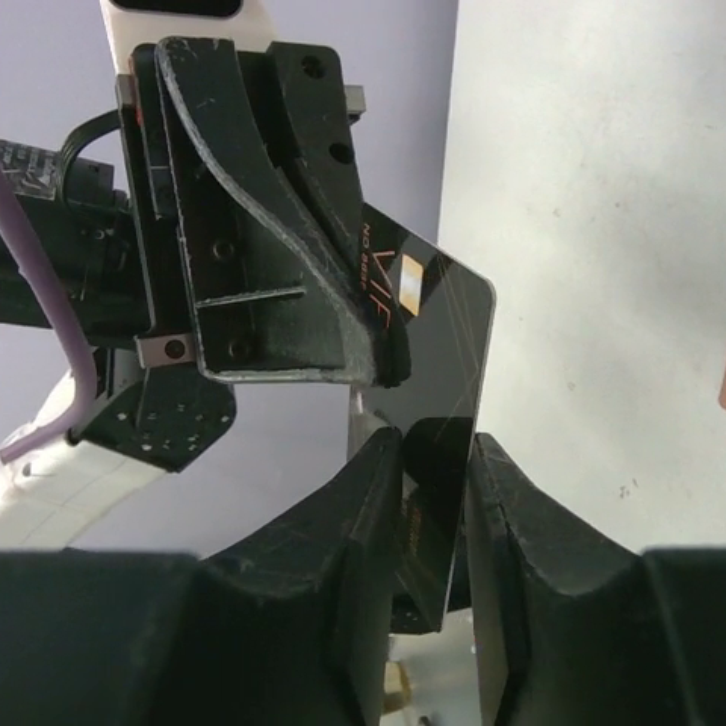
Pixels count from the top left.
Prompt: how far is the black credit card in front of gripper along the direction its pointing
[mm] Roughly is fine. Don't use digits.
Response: Twenty-six millimetres

